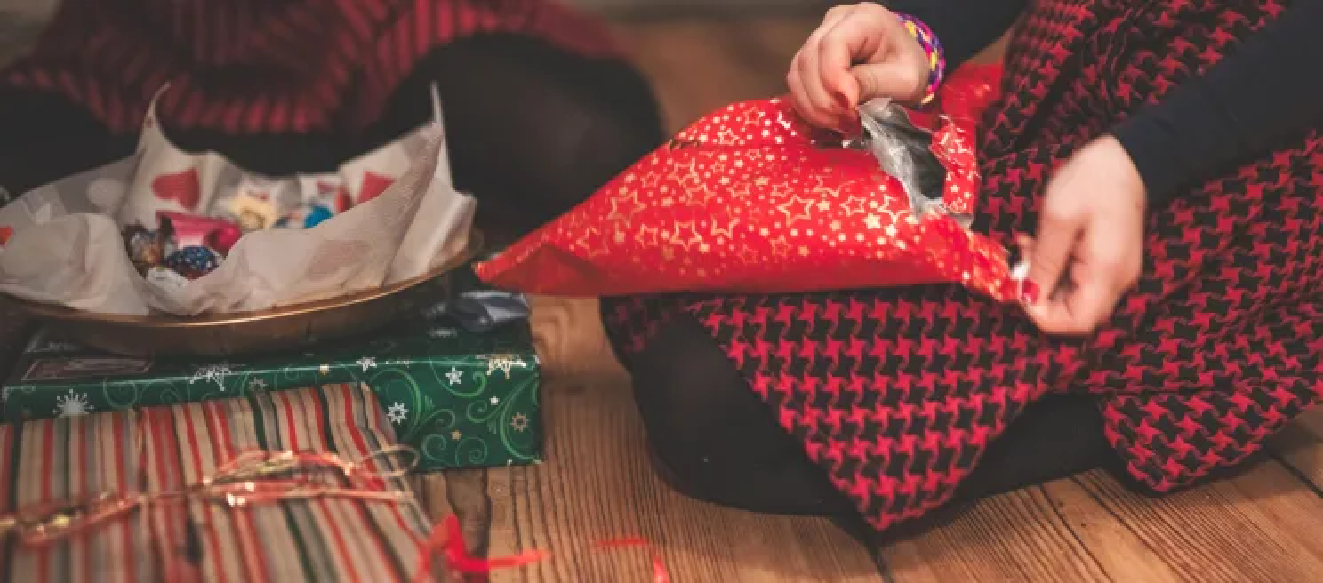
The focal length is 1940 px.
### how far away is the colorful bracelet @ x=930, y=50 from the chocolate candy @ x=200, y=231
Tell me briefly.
The distance of the chocolate candy @ x=200, y=231 from the colorful bracelet @ x=930, y=50 is about 1.9 ft.

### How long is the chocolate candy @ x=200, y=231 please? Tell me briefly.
In real life, the chocolate candy @ x=200, y=231 is about 0.2 ft long.

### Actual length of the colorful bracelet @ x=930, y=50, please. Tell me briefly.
Based on the photo, the length of the colorful bracelet @ x=930, y=50 is estimated at 0.2 ft.

